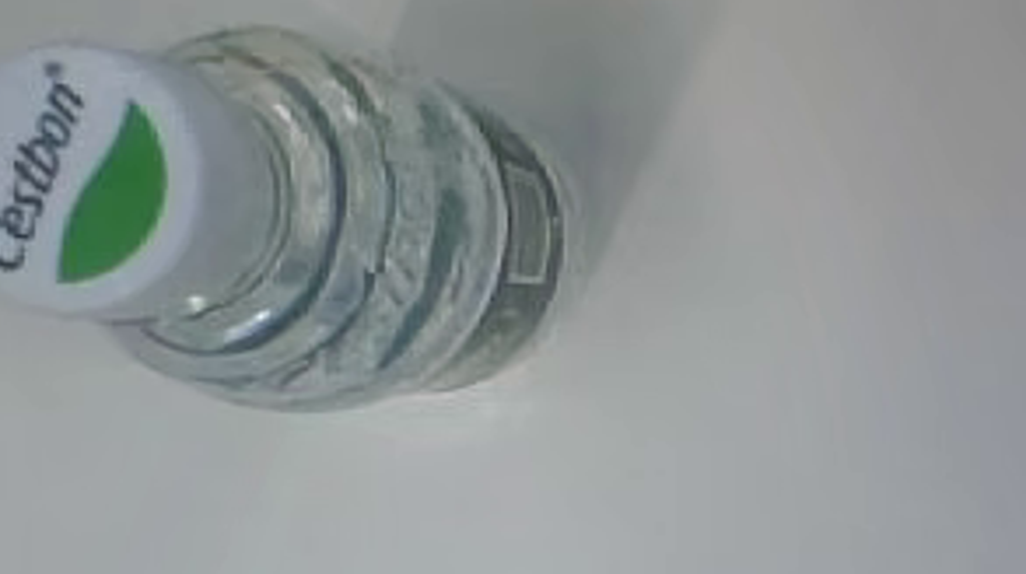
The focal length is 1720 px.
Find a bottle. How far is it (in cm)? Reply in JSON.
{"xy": [292, 225], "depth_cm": 21.8}
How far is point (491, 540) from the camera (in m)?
0.37
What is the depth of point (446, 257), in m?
0.26
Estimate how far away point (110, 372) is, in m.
0.38
